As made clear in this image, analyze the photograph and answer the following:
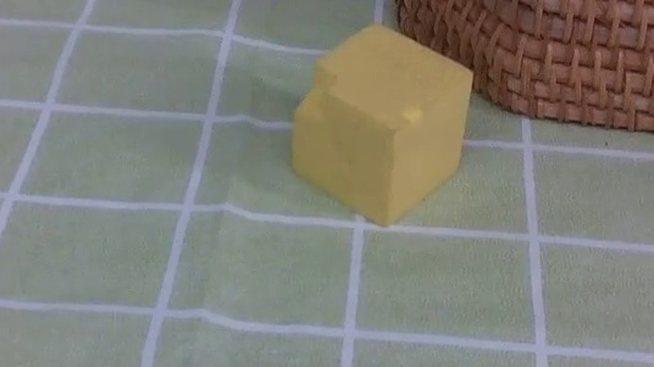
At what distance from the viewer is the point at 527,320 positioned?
0.279 metres

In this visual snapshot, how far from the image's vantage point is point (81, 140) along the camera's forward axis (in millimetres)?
323

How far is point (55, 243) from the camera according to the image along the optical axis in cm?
29.1

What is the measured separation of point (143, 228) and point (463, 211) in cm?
8.8

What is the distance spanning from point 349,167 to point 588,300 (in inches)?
2.85

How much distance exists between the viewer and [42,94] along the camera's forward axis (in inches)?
13.32

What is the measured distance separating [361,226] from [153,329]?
0.066 metres

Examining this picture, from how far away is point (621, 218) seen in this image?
1.013 feet

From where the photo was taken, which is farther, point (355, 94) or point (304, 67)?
point (304, 67)

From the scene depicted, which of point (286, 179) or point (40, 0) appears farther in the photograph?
point (40, 0)

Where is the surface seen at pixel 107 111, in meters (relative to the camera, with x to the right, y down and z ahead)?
(-0.066, -0.021, 0.334)

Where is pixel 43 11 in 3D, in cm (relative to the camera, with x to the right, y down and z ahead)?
(-9.4, -5.7, 37.1)

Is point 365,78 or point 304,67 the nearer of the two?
point 365,78

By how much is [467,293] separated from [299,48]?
116mm

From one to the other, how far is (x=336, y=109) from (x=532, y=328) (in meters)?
0.076

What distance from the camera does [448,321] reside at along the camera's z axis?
27.8 cm

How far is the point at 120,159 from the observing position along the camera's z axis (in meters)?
0.318

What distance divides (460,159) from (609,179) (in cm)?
4.4

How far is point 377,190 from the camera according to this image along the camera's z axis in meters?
0.295

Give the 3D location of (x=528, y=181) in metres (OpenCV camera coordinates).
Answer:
(0.059, -0.001, 0.319)

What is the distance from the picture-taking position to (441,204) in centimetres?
31.0
